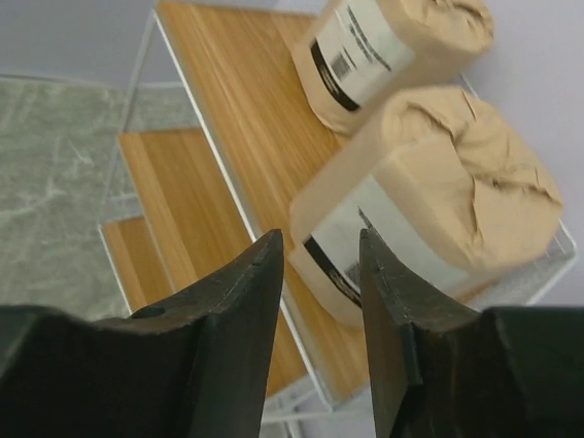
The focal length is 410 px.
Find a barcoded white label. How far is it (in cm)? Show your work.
Location: (359, 54)
Endpoints: (331, 16), (383, 85)
Size in the image = √((383 - 331)² + (85 - 16)²) = 86 px
True size ≈ 5.9 cm
Distance = focal length · true size / size in the image = 410 · 5.9 / 86 = 28.1 cm
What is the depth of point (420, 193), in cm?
17.1
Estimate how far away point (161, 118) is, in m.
0.723
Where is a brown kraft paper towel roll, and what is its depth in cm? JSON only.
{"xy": [451, 188], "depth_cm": 17.5}
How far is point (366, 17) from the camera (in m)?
0.252
